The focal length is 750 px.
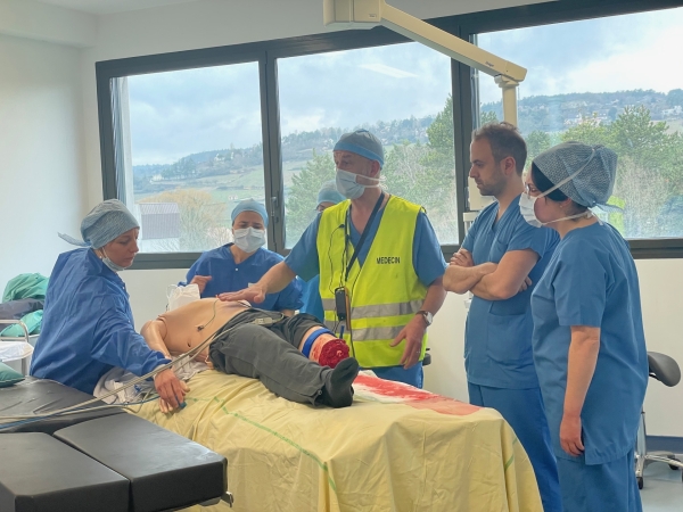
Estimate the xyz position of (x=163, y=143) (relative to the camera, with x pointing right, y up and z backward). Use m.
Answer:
(-1.28, 0.80, -5.37)

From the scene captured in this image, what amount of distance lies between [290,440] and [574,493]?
0.76 meters

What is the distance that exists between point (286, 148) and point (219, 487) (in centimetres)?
357

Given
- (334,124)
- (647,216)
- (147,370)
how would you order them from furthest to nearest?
(334,124)
(647,216)
(147,370)

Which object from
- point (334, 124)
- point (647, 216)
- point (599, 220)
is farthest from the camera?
point (334, 124)

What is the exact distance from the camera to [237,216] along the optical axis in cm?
348

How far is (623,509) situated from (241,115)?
382 cm

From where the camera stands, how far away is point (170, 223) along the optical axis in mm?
5359

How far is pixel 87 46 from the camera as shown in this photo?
538cm

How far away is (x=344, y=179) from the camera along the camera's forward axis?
8.71 feet

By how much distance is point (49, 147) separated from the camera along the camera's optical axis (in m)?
5.19

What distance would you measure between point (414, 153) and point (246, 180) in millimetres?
1224

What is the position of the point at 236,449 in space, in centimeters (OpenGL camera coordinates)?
(-27, -51, -195)

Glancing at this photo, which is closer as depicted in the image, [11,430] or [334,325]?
[11,430]

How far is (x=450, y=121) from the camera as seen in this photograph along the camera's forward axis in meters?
4.44

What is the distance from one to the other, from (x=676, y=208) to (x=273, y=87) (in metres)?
2.56

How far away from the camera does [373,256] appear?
2584mm

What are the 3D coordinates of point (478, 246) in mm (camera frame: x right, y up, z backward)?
(456, 32, -2488)

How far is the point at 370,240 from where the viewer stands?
8.60ft

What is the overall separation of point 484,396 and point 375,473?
2.64 feet

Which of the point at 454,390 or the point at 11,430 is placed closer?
the point at 11,430

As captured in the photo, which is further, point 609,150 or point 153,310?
point 153,310

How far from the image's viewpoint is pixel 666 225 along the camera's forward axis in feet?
12.9
